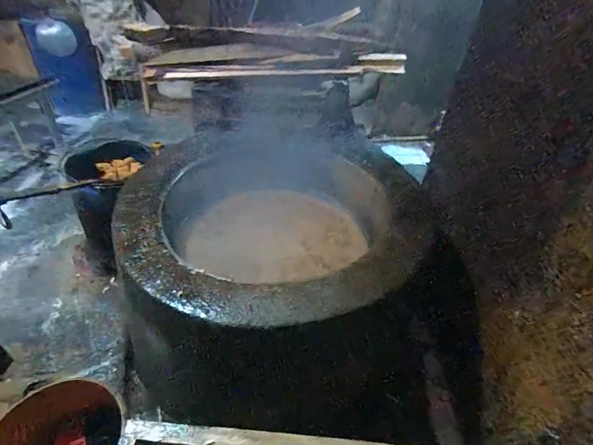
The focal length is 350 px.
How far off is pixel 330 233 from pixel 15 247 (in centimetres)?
184.0

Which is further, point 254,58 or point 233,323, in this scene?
point 254,58

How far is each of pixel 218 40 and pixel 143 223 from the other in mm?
1052

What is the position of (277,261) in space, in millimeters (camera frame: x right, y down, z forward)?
(-79, 153, 1366)

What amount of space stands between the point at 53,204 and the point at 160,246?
59.51 inches

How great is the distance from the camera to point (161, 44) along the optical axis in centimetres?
179.6

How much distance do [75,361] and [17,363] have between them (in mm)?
261

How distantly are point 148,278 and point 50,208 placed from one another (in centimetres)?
160.4

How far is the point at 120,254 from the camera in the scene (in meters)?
0.945

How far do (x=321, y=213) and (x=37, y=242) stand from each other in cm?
166.6

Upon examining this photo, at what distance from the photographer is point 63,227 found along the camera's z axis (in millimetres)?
2026

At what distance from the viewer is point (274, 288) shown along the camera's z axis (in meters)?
0.893

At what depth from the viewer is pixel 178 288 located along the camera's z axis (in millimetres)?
878

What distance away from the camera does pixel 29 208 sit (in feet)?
6.670

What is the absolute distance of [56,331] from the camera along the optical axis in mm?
1463

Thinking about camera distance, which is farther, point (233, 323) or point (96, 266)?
point (96, 266)

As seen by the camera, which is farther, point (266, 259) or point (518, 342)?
point (266, 259)

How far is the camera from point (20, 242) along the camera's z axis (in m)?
1.921

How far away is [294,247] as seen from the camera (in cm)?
137.4

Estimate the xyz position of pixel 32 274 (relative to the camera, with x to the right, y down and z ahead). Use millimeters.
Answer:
(-1406, 280, 1730)

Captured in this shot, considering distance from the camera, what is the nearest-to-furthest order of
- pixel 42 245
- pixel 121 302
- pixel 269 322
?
1. pixel 269 322
2. pixel 121 302
3. pixel 42 245

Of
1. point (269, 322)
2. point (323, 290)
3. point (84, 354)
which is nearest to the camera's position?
point (269, 322)

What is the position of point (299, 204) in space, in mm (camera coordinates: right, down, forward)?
(6, -72, 1397)
